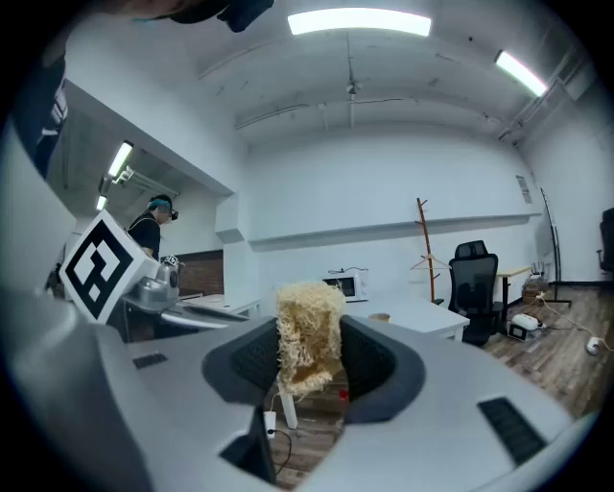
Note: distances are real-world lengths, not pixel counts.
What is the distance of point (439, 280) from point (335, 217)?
149.5 centimetres

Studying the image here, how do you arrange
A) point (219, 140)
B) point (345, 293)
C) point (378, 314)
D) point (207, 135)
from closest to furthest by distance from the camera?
1. point (378, 314)
2. point (345, 293)
3. point (207, 135)
4. point (219, 140)

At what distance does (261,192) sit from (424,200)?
2.101 meters

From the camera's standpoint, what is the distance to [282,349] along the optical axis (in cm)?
9.1

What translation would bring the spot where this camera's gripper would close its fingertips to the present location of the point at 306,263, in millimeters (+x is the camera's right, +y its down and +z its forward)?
(-45, 200, 1660)

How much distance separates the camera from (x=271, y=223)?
1.782 m

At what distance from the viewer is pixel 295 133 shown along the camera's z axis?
6.371 feet

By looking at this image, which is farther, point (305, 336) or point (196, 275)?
point (196, 275)

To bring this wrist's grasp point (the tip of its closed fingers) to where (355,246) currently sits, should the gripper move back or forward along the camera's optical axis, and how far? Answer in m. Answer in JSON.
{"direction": "forward", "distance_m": 1.569}

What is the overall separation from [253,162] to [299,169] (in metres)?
0.820

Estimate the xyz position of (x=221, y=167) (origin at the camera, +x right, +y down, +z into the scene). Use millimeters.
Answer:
(-1138, -959, 1545)

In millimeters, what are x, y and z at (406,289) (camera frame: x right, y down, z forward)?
(1116, 543, 1472)

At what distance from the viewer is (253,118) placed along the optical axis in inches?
63.71

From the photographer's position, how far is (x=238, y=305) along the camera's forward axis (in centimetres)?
125.2

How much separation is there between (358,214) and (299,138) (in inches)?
58.40

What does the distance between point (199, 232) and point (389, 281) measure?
294.4cm

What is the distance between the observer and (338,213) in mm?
1627

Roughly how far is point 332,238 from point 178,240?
2.829m

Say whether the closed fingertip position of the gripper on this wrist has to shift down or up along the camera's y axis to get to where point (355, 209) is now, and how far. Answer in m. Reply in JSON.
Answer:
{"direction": "up", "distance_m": 0.445}

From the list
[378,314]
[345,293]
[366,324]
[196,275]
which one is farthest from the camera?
[196,275]

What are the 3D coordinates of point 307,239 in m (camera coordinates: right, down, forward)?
(-0.041, -0.044, 1.813)

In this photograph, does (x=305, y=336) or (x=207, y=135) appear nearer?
(x=305, y=336)

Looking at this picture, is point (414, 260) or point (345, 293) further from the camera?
point (414, 260)

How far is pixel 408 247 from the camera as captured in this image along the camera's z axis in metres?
1.538

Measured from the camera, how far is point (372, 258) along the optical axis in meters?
1.612

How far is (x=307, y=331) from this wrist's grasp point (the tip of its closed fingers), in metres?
0.017

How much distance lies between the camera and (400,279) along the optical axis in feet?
4.941
